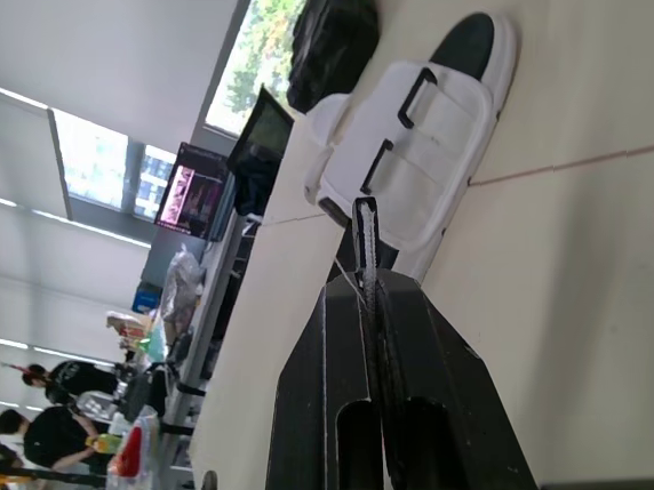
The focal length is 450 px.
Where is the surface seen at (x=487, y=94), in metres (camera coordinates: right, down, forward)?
(0.090, -0.085, 0.247)

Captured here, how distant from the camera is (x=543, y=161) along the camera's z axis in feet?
0.70

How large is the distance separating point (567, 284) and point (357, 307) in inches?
5.29

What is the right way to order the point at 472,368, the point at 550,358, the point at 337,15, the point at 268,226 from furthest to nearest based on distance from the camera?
the point at 268,226, the point at 337,15, the point at 550,358, the point at 472,368

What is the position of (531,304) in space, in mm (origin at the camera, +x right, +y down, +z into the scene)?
(89, 26, 192)

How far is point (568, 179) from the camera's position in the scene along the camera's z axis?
195 millimetres

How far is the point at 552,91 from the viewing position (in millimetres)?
224

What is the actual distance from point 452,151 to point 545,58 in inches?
2.71

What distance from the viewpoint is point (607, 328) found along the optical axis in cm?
15.4

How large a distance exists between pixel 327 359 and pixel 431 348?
0.02m

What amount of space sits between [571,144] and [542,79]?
0.178 feet

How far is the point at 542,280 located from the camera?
0.623 ft

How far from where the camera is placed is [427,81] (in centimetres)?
25.4

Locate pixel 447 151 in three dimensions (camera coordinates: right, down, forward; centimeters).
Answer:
(6.9, -5.4, 25.4)

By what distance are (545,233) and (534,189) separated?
0.03m

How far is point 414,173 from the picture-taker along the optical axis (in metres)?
0.26

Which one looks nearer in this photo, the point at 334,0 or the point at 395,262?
the point at 395,262

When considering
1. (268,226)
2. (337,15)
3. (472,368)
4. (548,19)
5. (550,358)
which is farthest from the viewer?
(268,226)

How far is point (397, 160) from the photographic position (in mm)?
262

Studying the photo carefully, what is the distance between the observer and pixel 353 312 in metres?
0.08

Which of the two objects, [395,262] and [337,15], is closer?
[395,262]

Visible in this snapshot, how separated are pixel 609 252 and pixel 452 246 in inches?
4.00

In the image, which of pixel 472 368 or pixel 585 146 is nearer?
pixel 472 368
